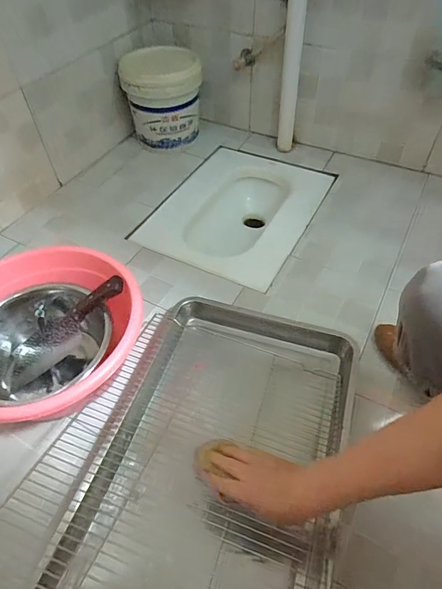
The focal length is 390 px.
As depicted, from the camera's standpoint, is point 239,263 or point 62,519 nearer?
point 62,519

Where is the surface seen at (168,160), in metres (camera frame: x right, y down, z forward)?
(-0.178, -0.457, 1.318)

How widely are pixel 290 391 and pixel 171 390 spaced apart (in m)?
0.237

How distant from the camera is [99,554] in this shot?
56.1cm

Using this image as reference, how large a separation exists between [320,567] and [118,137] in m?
1.261

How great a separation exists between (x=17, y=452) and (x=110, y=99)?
3.409 feet

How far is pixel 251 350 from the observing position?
0.798 meters

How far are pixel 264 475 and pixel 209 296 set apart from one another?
498 millimetres

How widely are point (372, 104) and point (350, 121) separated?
7.9cm

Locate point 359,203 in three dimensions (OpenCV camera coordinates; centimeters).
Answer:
(40.7, -26.8, 113.8)

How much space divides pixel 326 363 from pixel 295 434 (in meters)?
0.153

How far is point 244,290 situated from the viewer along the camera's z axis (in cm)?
90.8

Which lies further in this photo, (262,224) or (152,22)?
(152,22)

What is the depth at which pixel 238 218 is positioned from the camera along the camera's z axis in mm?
1273

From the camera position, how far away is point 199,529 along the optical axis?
0.608 metres

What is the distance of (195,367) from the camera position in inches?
30.82

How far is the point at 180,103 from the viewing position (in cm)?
120.3

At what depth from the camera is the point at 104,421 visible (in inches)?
28.39

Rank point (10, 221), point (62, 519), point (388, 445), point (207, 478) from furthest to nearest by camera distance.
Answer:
point (10, 221) > point (62, 519) > point (207, 478) > point (388, 445)

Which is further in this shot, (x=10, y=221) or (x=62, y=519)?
(x=10, y=221)

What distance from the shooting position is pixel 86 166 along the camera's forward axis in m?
1.275

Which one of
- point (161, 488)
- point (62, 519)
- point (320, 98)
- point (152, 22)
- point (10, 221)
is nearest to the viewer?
point (62, 519)

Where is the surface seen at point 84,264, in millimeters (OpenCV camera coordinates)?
(-284, -61, 807)
